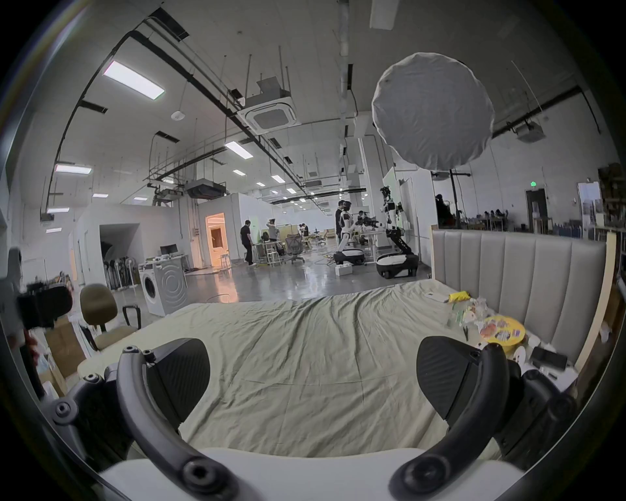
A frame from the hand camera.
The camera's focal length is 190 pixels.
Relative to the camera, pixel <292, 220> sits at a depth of seven hundred seventy centimetres.
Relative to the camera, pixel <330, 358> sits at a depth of fifty-eight centimetres.
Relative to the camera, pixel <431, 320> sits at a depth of sixty-seven centimetres.
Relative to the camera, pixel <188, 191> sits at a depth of six hundred centimetres.
